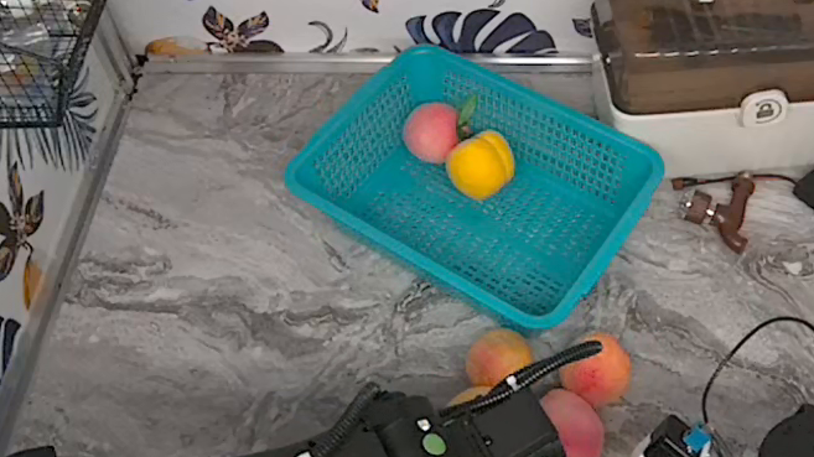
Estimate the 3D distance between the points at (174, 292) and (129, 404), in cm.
13.3
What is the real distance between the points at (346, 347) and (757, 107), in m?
0.509
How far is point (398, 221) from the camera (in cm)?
108.1
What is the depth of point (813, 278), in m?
1.032
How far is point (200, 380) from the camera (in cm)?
95.4
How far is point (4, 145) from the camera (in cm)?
100.5
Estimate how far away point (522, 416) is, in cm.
64.8
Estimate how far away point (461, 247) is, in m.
1.061
